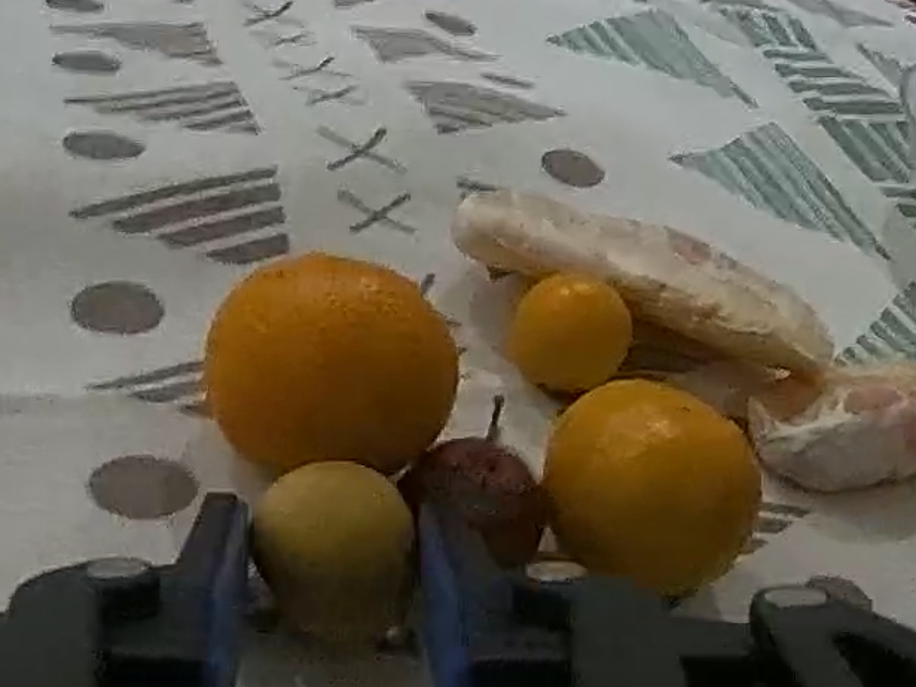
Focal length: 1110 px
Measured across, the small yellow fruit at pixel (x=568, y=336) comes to 2.5 centimeters.
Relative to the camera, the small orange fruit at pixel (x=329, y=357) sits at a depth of 16.9 centimeters.
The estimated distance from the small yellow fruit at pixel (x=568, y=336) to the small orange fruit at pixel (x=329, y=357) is 6.8 centimeters.
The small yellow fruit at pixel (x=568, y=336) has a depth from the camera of 21.8 centimeters.
